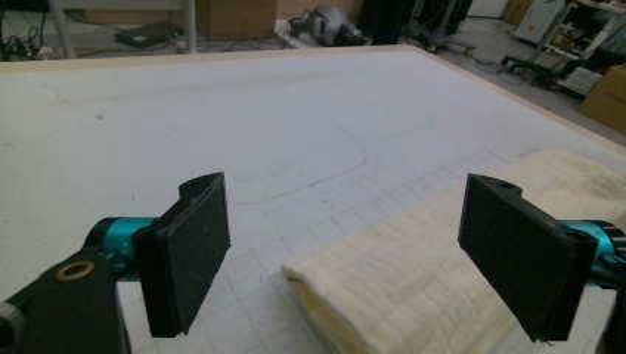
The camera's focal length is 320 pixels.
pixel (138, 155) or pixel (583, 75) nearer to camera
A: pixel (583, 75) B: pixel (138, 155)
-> B
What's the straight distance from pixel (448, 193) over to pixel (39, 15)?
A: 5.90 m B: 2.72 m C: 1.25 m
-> B
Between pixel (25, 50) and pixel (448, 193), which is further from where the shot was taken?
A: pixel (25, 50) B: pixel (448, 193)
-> A
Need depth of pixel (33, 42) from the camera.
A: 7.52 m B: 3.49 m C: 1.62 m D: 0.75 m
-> C
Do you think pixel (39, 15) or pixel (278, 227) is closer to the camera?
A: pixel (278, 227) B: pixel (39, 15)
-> A
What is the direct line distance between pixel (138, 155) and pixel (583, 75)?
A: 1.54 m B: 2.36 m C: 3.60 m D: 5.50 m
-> C
